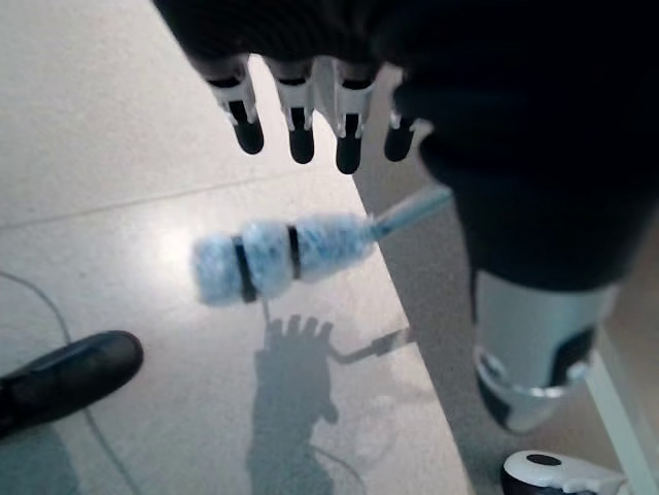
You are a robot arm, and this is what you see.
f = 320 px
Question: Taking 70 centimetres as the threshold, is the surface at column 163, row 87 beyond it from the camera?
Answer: No

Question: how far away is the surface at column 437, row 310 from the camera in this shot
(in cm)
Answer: 54.9 centimetres

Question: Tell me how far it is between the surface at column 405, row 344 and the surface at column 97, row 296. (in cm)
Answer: 43.7 centimetres

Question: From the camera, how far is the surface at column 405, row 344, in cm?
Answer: 51.6 centimetres

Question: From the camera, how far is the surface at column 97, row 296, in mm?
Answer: 414 millimetres

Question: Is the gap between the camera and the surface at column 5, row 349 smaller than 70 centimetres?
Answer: Yes

